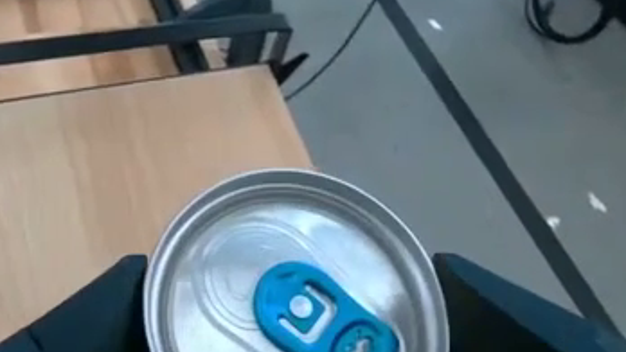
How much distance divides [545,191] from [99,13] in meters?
1.464

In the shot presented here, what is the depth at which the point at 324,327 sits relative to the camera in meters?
0.101

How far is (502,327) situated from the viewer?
84mm

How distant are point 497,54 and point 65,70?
1.712 m

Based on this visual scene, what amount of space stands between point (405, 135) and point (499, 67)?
47.2cm

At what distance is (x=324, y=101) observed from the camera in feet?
5.358

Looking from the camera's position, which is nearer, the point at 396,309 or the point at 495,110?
the point at 396,309

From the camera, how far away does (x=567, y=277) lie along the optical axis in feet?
5.084

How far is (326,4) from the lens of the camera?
184.8 cm

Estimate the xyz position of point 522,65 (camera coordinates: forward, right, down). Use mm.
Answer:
(1942, 656, -350)

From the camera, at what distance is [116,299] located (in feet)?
0.271

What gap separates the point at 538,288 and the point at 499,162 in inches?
14.42

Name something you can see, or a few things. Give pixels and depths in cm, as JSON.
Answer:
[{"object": "shelf", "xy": [15, 193], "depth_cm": 22.7}, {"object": "blue-tab can", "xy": [292, 322], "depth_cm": 10.0}]

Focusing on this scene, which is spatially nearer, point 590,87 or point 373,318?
point 373,318

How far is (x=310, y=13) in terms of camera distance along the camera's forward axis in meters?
1.802

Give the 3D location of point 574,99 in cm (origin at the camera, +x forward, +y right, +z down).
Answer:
(191.7, 80.2, -23.7)

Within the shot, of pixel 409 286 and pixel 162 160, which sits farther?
pixel 162 160

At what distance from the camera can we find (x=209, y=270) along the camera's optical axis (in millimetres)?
102
